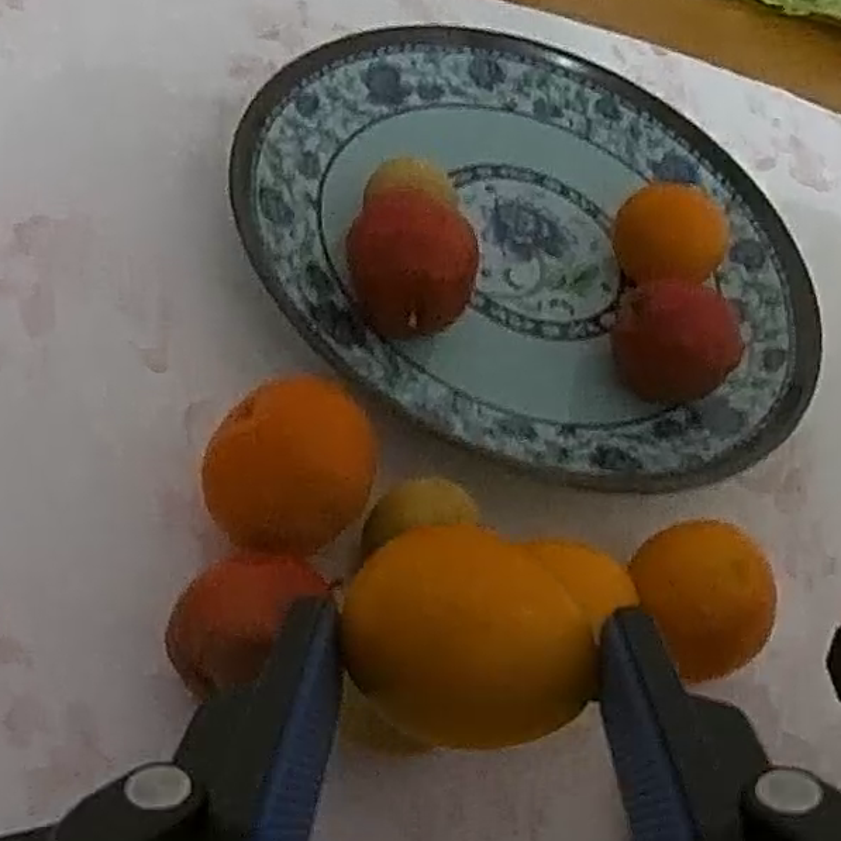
[request] If this photo were mirrored left-to-right, would the orange at (290,461) then appear to the left of the yellow fruit at (464,638)?
[reply] No.
[request] Would the orange at (290,461) be on the left or right hand side of a person facing the camera head-on?
[reply] Right.
[request] Using the usual image convention with the origin at the top-left corner, which has a smaller row index: the yellow fruit at (464,638) or the orange at (290,461)?
[reply] The orange.
